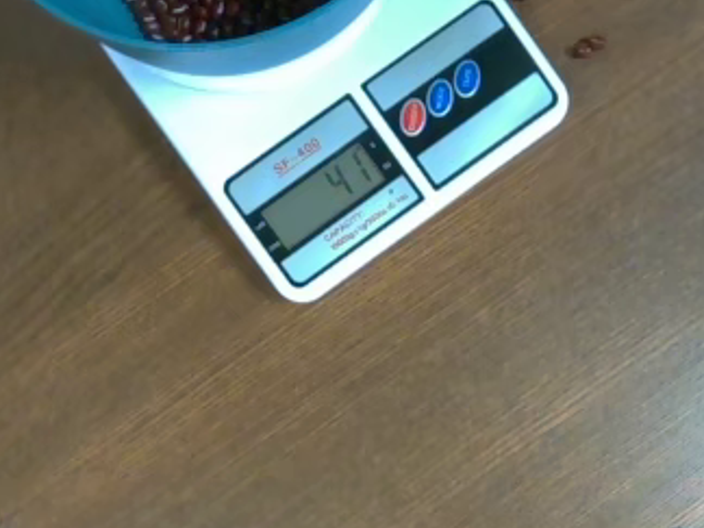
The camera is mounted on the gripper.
Compute the depth of the spot at x=240, y=220 in camera coordinates.
a. 30.2 centimeters b. 58.4 centimeters
Answer:
a
In the actual world, the spot at x=435, y=190 is how far from the spot at x=170, y=409?
a. 7.7 centimeters b. 15.1 centimeters
Answer:
b
Range to the spot at x=272, y=476?
a. 30.4 centimeters b. 15.6 centimeters
Answer:
a
Is the camera more than 40 centimeters away from the spot at x=650, y=144?
a. Yes b. No
Answer:
b
